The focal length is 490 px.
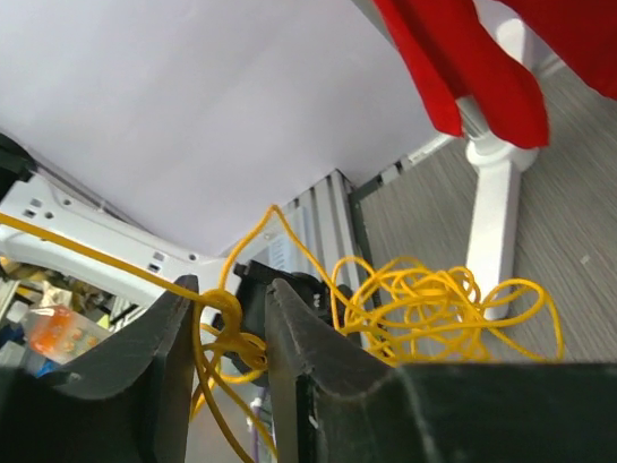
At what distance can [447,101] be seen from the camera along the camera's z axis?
330 mm

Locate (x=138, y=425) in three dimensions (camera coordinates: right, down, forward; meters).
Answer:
(-0.022, 0.026, 0.062)

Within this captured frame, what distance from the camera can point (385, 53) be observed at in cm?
59.2

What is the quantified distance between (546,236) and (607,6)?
169mm

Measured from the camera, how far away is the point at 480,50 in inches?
12.24

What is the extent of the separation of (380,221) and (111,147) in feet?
1.25

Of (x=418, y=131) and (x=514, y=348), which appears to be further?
(x=418, y=131)

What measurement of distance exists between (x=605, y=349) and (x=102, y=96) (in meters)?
0.59

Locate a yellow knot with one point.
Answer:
(231, 331)

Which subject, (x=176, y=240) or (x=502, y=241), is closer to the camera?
(x=502, y=241)

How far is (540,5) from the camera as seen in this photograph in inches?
13.55

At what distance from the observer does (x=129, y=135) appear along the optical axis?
0.65 m

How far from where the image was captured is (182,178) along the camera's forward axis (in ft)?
2.30

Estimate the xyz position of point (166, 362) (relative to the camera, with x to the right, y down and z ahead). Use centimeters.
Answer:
(-2.5, 2.3, 8.3)

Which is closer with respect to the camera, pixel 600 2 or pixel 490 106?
pixel 490 106

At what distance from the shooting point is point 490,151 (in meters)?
0.47

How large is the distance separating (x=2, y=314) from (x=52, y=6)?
3.92m

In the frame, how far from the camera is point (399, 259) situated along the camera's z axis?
505 millimetres
